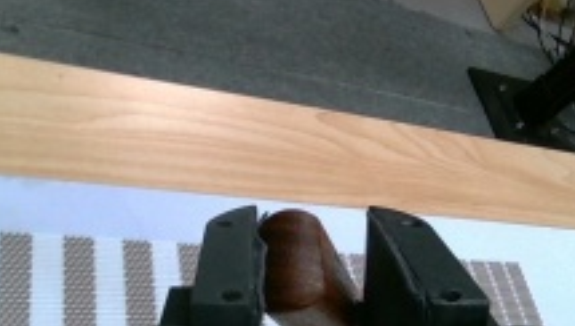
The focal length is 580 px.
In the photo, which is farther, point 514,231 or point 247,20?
point 247,20

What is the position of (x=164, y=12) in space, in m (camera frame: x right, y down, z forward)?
(-0.283, -0.343, 1.362)

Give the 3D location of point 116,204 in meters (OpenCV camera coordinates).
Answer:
(-0.070, 0.017, 0.236)

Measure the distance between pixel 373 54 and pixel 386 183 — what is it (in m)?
1.332

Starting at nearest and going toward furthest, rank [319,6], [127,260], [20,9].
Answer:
1. [127,260]
2. [20,9]
3. [319,6]

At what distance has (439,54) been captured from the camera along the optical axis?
178.5 cm

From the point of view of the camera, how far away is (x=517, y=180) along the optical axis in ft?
1.343

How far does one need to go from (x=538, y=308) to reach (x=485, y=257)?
39mm

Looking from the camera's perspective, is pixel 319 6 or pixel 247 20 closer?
pixel 247 20

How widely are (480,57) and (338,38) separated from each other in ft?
1.769

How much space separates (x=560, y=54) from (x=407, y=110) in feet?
2.973

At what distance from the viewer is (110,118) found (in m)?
0.287

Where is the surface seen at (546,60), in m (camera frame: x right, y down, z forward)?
(0.887, -0.347, 2.071)

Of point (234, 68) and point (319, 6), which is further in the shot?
point (319, 6)

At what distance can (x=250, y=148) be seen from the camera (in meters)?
0.316

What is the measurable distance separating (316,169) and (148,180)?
99 mm

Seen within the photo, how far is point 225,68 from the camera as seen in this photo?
1.347m

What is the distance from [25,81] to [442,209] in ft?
0.797

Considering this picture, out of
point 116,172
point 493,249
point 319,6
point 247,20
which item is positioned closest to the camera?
point 116,172

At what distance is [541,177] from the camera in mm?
424

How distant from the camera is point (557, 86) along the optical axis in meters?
1.647

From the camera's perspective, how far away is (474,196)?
378mm

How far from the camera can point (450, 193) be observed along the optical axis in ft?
1.210
